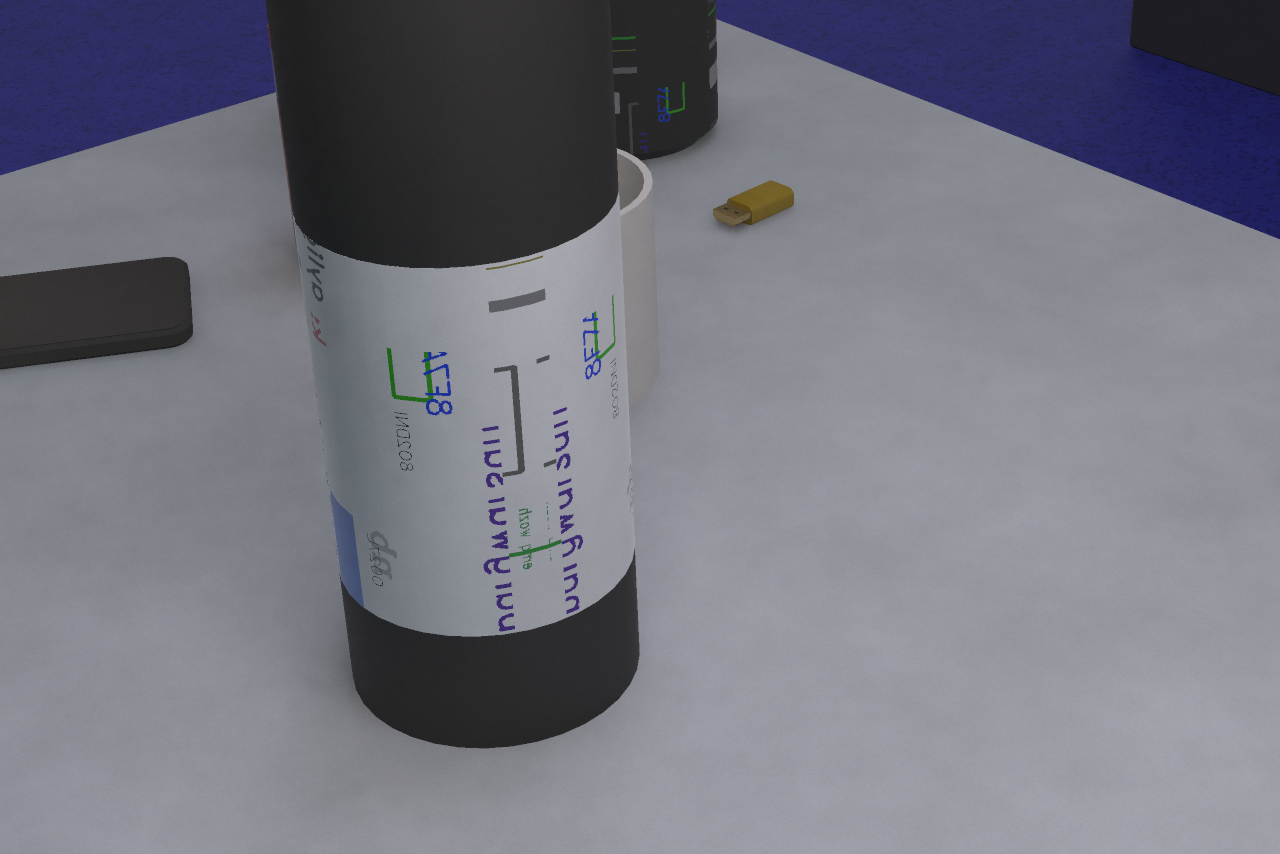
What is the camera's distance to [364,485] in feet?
1.96

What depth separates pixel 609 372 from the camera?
59.8 cm

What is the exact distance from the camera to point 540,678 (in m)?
0.62

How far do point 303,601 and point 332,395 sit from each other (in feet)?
0.42

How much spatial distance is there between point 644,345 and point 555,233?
23.8cm

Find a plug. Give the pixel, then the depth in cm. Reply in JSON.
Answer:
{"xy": [755, 204], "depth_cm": 92.3}

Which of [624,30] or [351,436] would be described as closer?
[351,436]

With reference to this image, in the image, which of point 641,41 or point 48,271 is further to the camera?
point 641,41

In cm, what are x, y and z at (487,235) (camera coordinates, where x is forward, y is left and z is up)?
(55.1, 3.8, 4.8)

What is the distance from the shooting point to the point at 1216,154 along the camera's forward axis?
8.472 feet

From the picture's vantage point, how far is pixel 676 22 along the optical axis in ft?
3.14

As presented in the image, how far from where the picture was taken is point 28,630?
692mm

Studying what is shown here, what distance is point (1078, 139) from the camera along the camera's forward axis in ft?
8.64

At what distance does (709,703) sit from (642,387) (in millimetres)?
184

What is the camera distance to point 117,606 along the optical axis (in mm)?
701

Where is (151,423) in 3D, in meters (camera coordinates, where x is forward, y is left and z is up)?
(0.801, 0.179, 0.001)

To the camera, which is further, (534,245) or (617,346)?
(617,346)

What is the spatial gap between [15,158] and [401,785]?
224.3cm
